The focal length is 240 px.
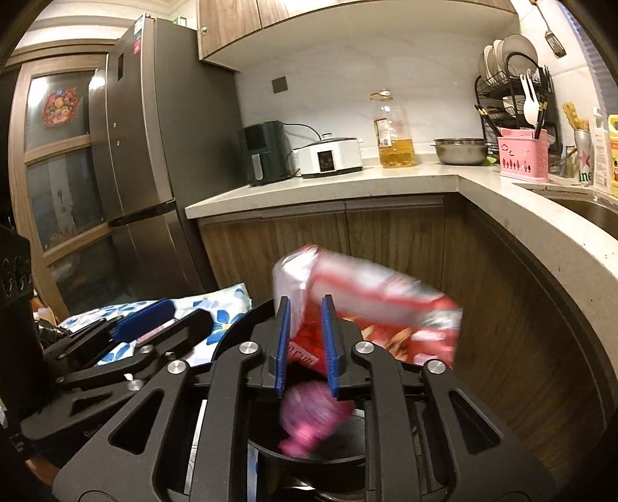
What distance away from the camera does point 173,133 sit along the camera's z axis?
30.78 inches

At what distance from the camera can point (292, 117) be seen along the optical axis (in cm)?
113.2

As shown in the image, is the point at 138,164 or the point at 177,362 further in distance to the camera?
the point at 138,164

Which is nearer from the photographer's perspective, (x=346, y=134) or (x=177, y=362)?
(x=177, y=362)

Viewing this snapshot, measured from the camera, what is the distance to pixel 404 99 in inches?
36.07

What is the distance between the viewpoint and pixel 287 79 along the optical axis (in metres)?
1.054

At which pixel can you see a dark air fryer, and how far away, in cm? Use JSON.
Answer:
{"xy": [265, 153], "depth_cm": 101.4}

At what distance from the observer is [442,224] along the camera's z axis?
595 millimetres

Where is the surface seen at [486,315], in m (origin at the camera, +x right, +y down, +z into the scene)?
(0.390, 0.152, 0.381)

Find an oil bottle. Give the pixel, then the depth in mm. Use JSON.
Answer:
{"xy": [392, 131], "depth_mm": 822}

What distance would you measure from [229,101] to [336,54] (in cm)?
63.8

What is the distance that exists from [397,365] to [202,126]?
117.3 centimetres

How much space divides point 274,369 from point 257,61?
1.469 metres

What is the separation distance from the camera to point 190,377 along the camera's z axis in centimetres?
6.3

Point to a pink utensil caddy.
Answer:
[523, 155]

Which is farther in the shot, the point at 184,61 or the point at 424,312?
the point at 184,61

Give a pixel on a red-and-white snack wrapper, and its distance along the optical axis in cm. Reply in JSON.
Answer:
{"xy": [367, 305], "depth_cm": 13.8}

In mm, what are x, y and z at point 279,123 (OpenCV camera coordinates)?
(-131, -598, 1038)

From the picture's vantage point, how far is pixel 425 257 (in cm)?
64.8

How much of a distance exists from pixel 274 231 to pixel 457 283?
62.2cm

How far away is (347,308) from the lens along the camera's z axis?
0.457 ft

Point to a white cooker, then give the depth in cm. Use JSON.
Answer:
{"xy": [330, 156], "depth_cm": 85.2}

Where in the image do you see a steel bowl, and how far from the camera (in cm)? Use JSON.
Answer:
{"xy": [460, 151], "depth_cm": 72.9}
